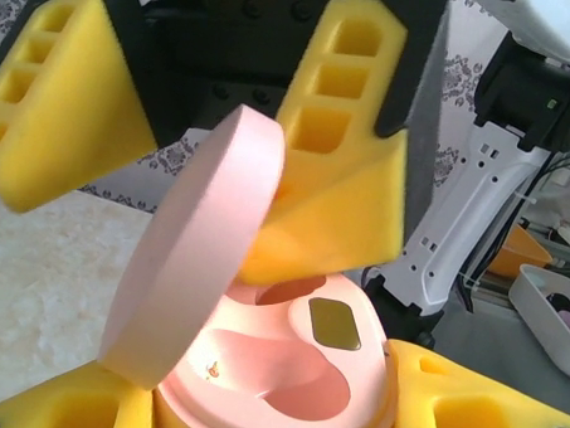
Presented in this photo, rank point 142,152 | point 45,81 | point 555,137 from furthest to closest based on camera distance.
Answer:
point 555,137, point 142,152, point 45,81

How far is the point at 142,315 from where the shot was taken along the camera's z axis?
65 mm

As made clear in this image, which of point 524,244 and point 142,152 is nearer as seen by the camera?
point 142,152

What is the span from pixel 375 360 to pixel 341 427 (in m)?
0.016

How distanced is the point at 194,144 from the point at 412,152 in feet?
2.334

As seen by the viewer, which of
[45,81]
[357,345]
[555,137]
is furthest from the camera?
[555,137]

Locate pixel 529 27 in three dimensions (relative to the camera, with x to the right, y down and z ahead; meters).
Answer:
(0.164, -0.126, 0.331)

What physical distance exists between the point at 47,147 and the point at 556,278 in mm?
1024

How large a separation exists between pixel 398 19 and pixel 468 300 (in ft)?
2.778

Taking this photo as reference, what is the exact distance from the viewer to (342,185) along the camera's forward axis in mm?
90

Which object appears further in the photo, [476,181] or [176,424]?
[476,181]

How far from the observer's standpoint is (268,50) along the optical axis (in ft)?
0.500

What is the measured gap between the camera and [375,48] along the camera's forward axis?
0.104m

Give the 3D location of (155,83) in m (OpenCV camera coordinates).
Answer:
(-0.044, -0.044, 0.166)

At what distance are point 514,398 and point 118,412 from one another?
2.21 inches

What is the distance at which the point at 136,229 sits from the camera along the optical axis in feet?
2.314

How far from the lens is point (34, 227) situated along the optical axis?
62.3 centimetres

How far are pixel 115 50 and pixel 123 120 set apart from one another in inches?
0.85

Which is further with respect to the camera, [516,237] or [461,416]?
[516,237]

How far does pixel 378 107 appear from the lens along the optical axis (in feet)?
0.307

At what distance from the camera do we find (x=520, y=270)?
0.926 meters

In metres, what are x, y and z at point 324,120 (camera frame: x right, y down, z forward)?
(0.008, -0.019, 0.098)

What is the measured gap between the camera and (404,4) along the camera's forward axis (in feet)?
0.337
